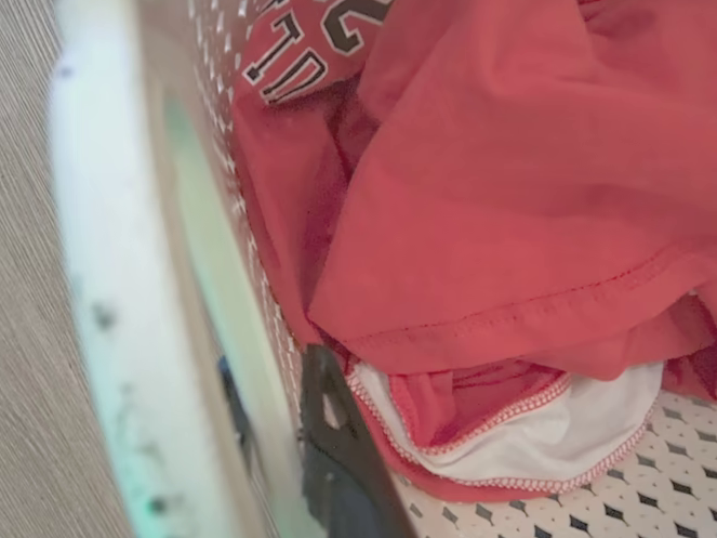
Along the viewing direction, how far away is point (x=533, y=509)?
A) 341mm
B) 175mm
B
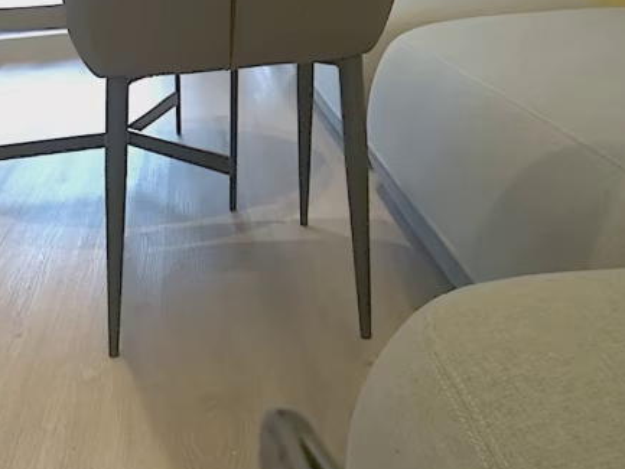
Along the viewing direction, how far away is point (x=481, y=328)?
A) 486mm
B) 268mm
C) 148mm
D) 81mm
A
